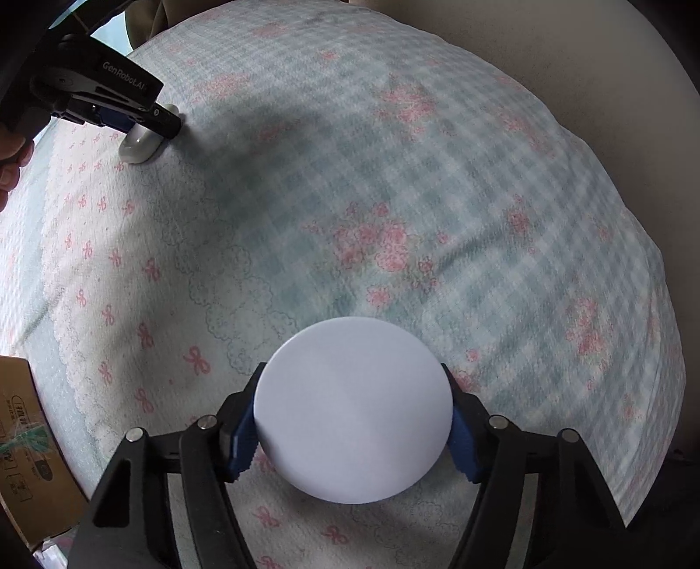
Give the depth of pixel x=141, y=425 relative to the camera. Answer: 4.2 inches
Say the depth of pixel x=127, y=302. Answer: 4.6 inches
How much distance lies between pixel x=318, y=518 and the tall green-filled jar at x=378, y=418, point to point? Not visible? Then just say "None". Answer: None
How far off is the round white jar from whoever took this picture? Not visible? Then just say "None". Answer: 3.1 inches
